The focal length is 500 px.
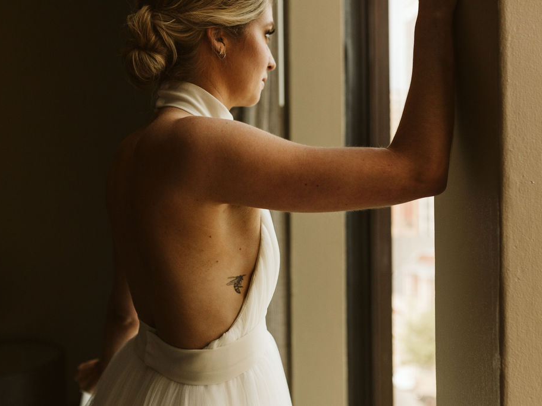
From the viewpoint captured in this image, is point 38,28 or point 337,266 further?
point 38,28

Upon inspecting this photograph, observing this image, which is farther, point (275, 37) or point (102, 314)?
point (102, 314)

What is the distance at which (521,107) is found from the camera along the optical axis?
0.59 m

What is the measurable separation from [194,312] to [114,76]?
2358 mm

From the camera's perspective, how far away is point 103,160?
2887 mm

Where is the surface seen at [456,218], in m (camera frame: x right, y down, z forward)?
(0.27, 0.02, 0.72)

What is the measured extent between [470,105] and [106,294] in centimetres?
262

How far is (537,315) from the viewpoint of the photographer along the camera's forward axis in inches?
23.7

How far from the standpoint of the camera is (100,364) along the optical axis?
126 centimetres

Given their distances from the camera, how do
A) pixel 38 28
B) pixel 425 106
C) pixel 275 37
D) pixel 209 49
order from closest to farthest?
pixel 425 106 < pixel 209 49 < pixel 275 37 < pixel 38 28

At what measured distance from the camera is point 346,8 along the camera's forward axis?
5.58 feet

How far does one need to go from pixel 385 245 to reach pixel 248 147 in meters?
1.14

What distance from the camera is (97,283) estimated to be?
2.88 metres

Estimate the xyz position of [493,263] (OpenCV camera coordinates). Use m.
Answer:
(0.27, 0.07, 0.62)

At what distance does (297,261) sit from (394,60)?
81 centimetres

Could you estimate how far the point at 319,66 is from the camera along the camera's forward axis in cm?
156

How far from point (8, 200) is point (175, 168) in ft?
7.99

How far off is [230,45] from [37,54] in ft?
7.65

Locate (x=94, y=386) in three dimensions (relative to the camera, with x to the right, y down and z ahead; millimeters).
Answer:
(-457, 475, 1315)

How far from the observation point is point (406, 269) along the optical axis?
430 centimetres

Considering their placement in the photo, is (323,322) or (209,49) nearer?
(209,49)

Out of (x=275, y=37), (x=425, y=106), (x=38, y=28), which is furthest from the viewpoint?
(x=38, y=28)

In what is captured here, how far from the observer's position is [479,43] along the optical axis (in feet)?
2.05
